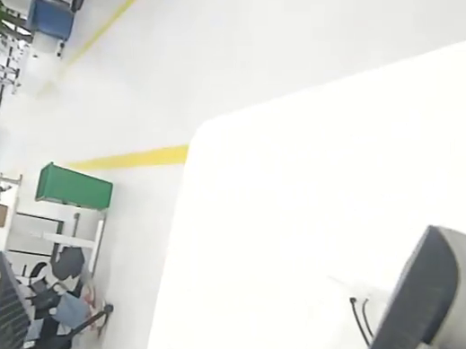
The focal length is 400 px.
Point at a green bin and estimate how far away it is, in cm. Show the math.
Pixel: (61, 186)
Edge pixels: (39, 180), (111, 193)
Size in the image = sqrt((111 - 39)**2 + (193 - 180)**2) = 73 px
True size ~ 48.6 cm
Depth = focal length * true size / size in the image = 400 * 48.6 / 73 = 266.3 cm
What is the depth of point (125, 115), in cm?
293.4
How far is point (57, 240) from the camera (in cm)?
283.4
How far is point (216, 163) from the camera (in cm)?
58.3
